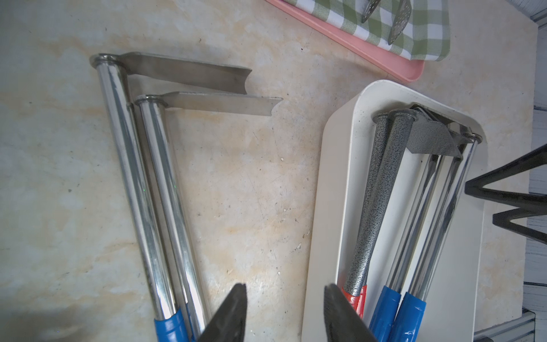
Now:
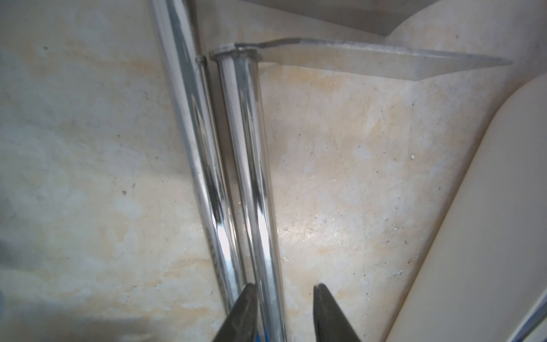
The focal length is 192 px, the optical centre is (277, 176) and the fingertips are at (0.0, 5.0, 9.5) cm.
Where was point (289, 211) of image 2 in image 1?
[200, 200]
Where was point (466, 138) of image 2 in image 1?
[314, 146]
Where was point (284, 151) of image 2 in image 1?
[191, 158]
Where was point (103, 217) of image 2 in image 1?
[48, 210]
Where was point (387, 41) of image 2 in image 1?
[247, 96]
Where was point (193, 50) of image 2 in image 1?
[125, 101]
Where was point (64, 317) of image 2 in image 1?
out of view
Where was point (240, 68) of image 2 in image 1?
[152, 108]
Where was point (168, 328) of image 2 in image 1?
[95, 318]
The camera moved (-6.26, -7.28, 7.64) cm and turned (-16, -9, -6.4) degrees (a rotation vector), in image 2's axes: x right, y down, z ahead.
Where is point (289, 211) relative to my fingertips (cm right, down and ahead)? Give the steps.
Match in image 1: (200, 200)
Lens distortion: small
Corrected for the turn = (200, 200) rotated by (16, 9, 6.4) degrees = (234, 139)
Disparity in y = 139 - 211 = -72 px
Pixels from centre = 139 - 176 = -37 px
Depth = (focal length × move down - pixels from centre × move ahead) / disparity = (192 × (-7.28) - (-37) × 7.64) / (-72) = (-1397.76 - (-282.68)) / (-72) = -1115.08 / (-72) = 15.5 cm
Right of the camera ≈ 0.9 cm
Down from the camera ≈ 2.6 cm
From the fingertips = (right, down, depth) - fingertips = (0.9, 2.6, 15.5) - (0.0, 5.0, 9.5) = (0.9, -2.4, 6.0) cm
Between the fingers? no
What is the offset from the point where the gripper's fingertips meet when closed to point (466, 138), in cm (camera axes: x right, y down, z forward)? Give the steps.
Match in image 1: (314, 146)
Lens distortion: small
Corrected for the turn = (314, 146) rotated by (16, 9, 6.4) degrees = (358, 91)
Disparity in x = 358 - 466 = -108 px
Pixels from centre = 358 - 277 = 81 px
Depth = (focal length × move right - pixels from centre × move ahead) / disparity = (192 × (-6.26) - 81 × 7.64) / (-108) = (-1201.92 - 618.84) / (-108) = -1820.76 / (-108) = 16.9 cm
Right of the camera ≈ 16.7 cm
Down from the camera ≈ -3.2 cm
From the fingertips = (right, down, depth) - fingertips = (16.7, -3.2, 16.9) - (0.0, 5.0, 9.5) = (16.7, -8.2, 7.4) cm
Between the fingers? no
